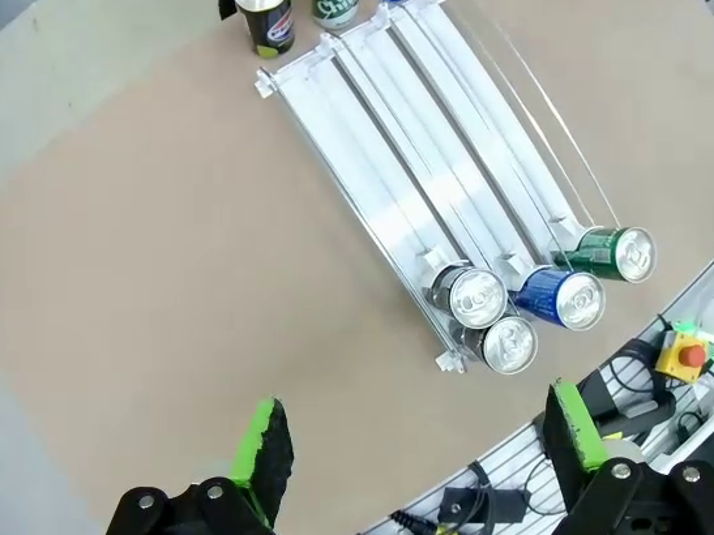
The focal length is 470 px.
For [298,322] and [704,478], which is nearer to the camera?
[704,478]

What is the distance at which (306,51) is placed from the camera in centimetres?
48.9

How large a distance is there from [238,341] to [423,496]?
0.405m

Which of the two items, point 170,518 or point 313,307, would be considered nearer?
point 170,518

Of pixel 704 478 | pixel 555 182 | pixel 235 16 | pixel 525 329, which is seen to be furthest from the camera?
pixel 555 182

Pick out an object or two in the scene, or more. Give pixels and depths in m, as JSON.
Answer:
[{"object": "white can rack", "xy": [420, 150], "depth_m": 0.502}]

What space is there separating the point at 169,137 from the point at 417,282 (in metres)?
0.317

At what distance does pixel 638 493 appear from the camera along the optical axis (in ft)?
0.274

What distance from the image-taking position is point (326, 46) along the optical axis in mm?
481

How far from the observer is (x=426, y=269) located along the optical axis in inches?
19.89

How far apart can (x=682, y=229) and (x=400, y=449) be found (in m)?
0.483

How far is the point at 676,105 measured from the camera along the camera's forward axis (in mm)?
540

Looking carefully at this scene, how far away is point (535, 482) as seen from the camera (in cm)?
69.5

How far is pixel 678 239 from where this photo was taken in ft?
1.794

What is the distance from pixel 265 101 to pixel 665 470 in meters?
0.863

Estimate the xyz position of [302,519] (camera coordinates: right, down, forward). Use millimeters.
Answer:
(-69, 305, 515)

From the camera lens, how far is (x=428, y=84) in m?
0.503

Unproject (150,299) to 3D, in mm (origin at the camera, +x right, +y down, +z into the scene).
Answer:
(-228, 35, 489)
